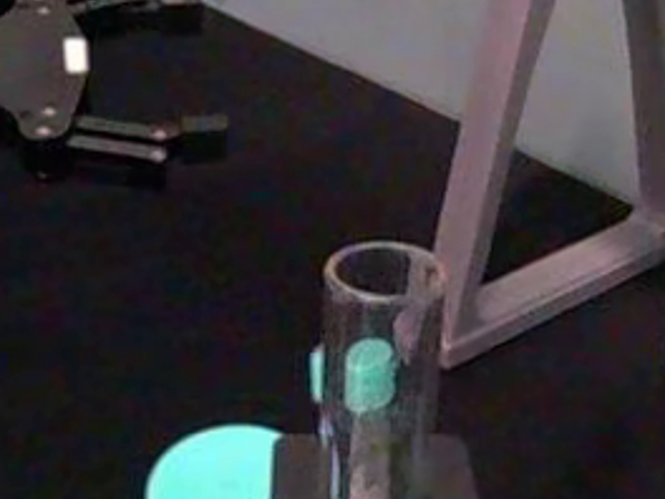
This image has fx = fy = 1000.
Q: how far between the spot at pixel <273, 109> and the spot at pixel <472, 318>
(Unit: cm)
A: About 28.4 cm, straight-line.
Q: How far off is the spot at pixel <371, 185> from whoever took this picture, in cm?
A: I'd estimate 57.0 cm.
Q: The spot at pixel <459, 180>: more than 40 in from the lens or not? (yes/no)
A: no
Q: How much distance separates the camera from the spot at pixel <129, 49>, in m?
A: The depth is 0.782 m.
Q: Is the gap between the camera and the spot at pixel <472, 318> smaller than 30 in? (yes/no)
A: yes
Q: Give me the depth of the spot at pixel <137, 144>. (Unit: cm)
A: Roughly 36.2 cm.
